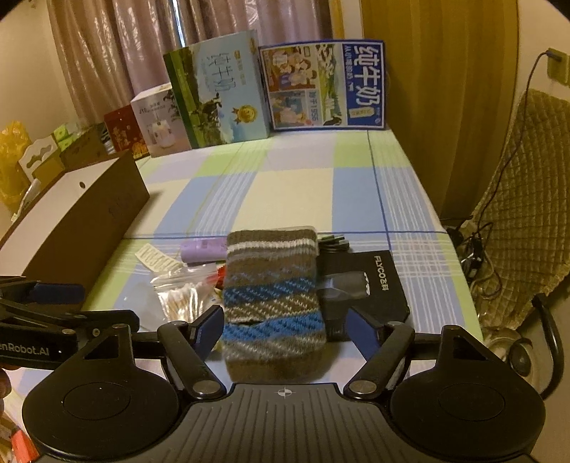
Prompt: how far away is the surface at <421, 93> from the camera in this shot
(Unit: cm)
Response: 55.9 cm

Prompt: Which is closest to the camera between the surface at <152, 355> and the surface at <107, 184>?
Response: the surface at <152, 355>

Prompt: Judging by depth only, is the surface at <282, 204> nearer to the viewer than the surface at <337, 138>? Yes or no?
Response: yes

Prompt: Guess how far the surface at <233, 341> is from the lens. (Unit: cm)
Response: 21.3 cm

